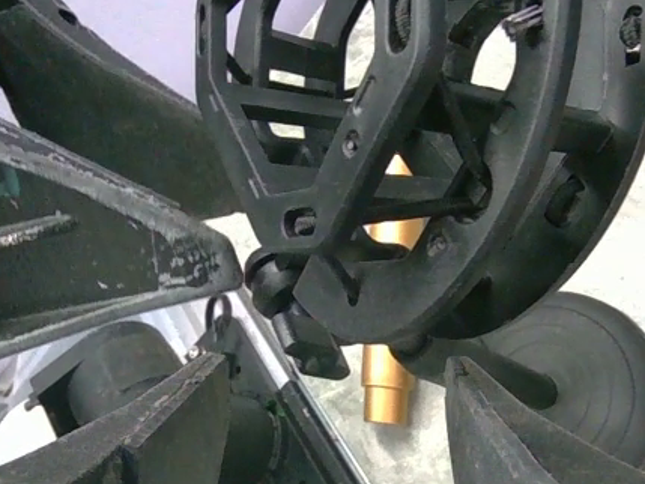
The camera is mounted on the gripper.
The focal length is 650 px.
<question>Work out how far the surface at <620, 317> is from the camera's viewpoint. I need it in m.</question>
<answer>around 0.314 m</answer>
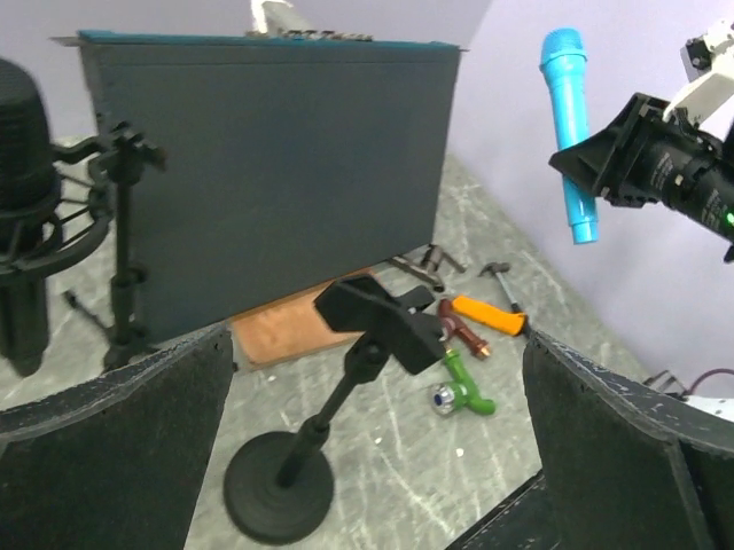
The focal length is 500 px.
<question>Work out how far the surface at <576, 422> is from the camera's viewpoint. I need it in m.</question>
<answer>around 0.103 m</answer>
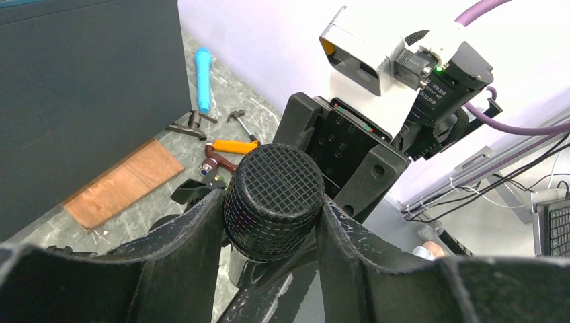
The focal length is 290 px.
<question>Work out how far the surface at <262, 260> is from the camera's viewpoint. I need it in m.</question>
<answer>around 0.135 m</answer>
